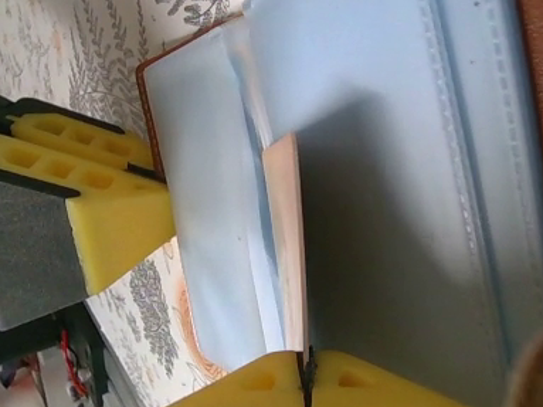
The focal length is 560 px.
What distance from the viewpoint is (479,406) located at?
90 millimetres

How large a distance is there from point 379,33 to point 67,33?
248 mm

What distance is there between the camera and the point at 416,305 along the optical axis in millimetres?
97

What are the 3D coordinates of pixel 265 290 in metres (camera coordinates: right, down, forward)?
(-0.001, 0.022, 0.143)

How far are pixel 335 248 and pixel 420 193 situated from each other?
0.098ft

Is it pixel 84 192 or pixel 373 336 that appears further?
pixel 84 192

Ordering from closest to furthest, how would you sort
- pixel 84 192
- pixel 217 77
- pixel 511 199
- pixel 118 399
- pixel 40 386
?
pixel 511 199 < pixel 217 77 < pixel 84 192 < pixel 118 399 < pixel 40 386

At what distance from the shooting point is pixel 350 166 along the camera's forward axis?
0.102 m

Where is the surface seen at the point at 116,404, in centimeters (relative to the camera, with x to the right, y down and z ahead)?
(-11.0, 14.3, 40.9)

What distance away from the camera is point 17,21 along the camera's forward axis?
0.407 m

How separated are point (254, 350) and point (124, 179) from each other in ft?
0.227

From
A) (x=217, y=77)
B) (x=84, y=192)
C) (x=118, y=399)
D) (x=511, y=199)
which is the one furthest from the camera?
(x=118, y=399)

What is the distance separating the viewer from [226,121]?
0.140 metres

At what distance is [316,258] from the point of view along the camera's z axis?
121 millimetres

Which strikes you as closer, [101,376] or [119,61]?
[119,61]

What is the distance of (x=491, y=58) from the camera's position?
2.78 inches

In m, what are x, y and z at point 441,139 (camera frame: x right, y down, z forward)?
(0.025, -0.010, 0.081)

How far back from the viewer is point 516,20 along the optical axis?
6.8cm

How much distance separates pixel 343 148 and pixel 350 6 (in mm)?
26

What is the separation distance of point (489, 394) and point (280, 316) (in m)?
0.061

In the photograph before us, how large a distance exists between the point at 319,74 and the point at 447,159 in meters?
0.032

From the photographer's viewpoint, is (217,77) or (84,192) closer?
(217,77)

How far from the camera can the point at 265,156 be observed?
12.3cm
